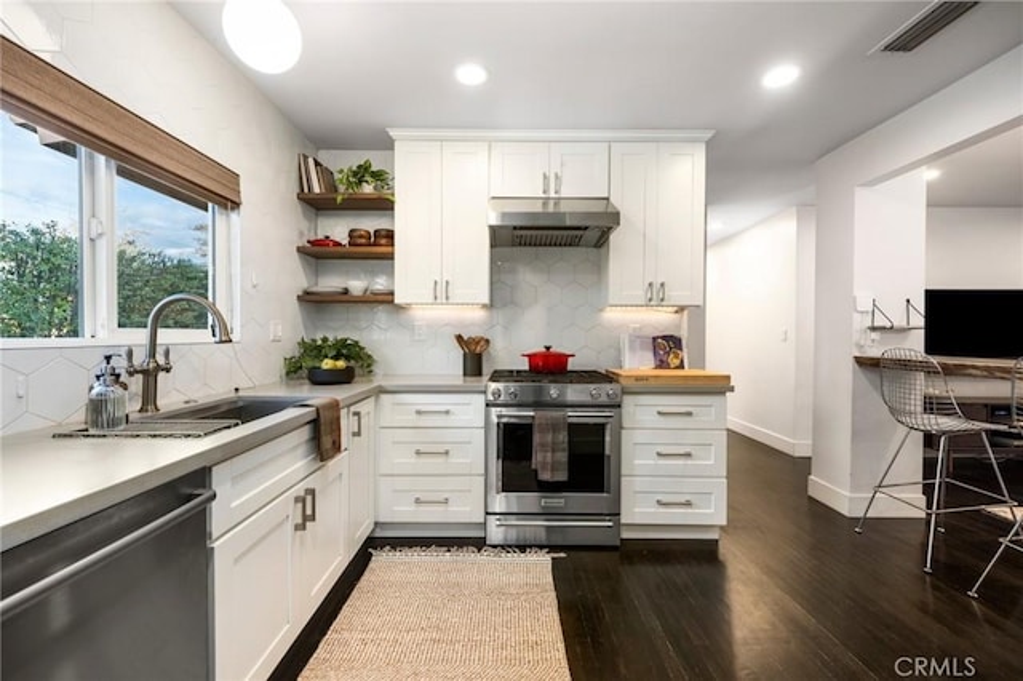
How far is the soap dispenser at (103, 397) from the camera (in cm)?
139.6
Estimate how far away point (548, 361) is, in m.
3.033
